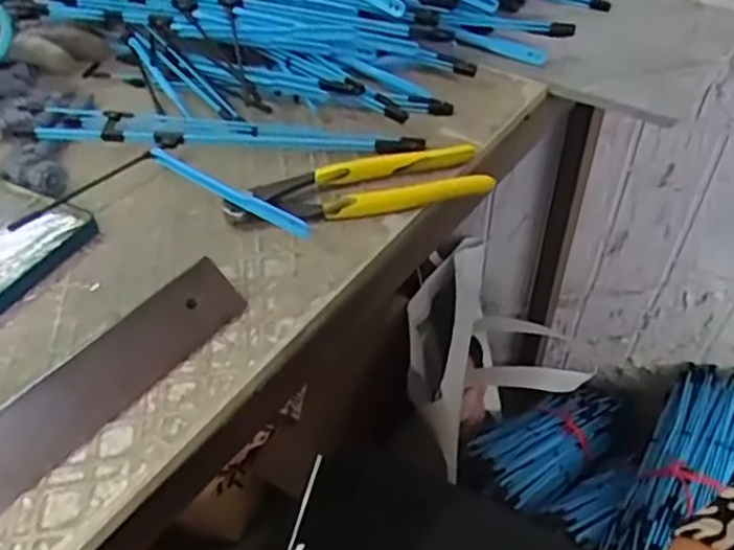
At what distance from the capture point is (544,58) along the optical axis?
52.1 cm

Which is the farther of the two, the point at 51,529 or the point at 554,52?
the point at 554,52

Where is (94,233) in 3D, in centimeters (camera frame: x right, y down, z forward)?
(-16.7, -2.5, 40.6)

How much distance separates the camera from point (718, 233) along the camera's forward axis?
69.1 centimetres

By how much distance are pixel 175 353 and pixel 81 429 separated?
56 mm

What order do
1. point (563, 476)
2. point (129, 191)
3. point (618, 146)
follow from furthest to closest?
point (563, 476) > point (618, 146) > point (129, 191)

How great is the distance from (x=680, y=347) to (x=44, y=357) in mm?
745

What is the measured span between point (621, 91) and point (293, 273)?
29.1 centimetres

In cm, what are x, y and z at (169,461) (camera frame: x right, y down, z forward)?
(-9.0, 8.5, 30.2)

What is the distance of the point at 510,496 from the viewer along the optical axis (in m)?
0.751

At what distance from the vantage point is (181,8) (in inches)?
20.21

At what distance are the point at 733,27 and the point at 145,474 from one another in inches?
22.55

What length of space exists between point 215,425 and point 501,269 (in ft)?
2.263

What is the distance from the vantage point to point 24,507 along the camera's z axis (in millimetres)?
285

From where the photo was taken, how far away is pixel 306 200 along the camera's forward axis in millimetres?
419

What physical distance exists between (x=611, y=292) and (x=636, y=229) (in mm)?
113

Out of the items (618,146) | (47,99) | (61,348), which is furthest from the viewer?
(618,146)

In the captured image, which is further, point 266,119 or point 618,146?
point 618,146

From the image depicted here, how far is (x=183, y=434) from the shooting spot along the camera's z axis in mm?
309

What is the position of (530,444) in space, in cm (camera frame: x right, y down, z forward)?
(19.8, 20.5, 80.0)

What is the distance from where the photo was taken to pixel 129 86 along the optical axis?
52.9cm

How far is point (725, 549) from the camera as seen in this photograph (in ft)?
0.927

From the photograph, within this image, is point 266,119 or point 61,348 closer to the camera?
point 61,348
